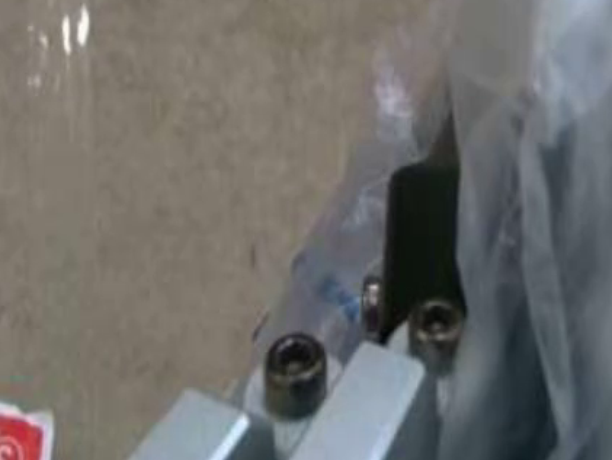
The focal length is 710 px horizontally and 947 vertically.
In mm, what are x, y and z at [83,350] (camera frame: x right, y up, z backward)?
(-135, -55, -485)

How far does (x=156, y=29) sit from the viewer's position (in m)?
0.575

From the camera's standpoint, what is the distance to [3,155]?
51.9cm

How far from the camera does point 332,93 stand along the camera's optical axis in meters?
0.585

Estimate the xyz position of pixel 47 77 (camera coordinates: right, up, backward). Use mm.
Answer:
(-181, 83, -545)

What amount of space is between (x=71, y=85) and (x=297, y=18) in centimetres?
17.8

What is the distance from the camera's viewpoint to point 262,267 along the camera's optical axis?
20.62 inches

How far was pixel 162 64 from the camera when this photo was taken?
1.855 feet

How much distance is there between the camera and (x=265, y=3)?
60.3cm

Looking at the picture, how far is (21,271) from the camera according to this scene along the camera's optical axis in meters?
0.495

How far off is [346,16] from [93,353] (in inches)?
11.36

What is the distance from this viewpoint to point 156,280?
19.99 inches

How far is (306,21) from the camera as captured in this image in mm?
605

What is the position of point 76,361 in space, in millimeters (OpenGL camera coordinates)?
(-139, -60, -481)
